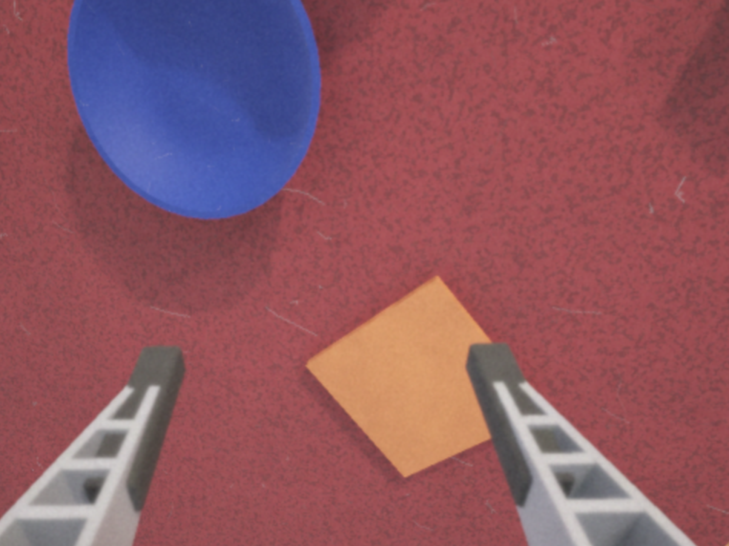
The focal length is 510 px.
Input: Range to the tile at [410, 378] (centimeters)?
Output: It's 23.6 cm away.
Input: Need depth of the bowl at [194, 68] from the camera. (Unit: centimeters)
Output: I'd estimate 20.5 cm.
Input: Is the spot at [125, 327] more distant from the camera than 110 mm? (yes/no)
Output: yes
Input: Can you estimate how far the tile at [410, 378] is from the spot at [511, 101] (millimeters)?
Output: approx 122 mm
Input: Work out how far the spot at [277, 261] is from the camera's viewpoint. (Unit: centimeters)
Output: 23.4 cm, roughly.
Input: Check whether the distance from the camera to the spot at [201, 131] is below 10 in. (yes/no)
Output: yes
